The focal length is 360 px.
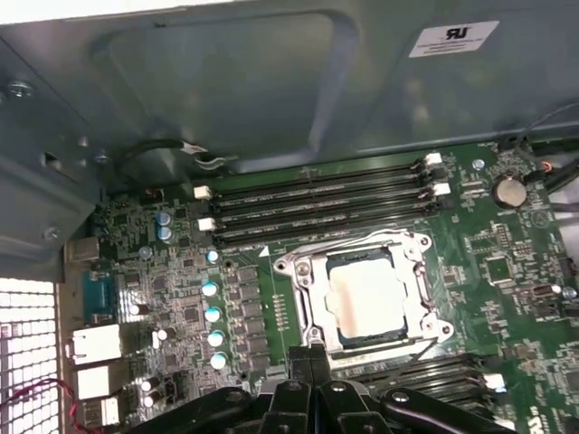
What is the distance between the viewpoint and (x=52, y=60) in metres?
0.115

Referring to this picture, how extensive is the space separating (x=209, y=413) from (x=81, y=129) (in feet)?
0.419

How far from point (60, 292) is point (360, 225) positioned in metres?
0.173

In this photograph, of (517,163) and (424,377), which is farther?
(517,163)

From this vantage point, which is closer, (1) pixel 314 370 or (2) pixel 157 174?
(1) pixel 314 370

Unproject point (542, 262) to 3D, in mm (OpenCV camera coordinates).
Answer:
(168, 28, 235)

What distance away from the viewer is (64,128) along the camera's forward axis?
5.80 inches

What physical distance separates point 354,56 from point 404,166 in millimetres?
115

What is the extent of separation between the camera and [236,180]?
23.5 cm

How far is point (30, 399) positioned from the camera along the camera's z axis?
0.497ft

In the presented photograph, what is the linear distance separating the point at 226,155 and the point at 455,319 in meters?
0.174

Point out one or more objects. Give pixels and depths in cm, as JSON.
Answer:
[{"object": "thin locking lever", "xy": [335, 246], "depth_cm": 22.4}, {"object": "silvery cpu cover", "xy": [422, 287], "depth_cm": 22.0}]

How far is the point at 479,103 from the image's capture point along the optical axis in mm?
197

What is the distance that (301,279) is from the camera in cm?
22.0

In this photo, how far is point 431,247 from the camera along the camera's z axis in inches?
9.15

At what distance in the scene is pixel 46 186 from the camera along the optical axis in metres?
0.142

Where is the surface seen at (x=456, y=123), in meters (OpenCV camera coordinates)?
(0.103, -0.060, 0.218)

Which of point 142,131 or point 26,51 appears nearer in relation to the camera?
point 26,51
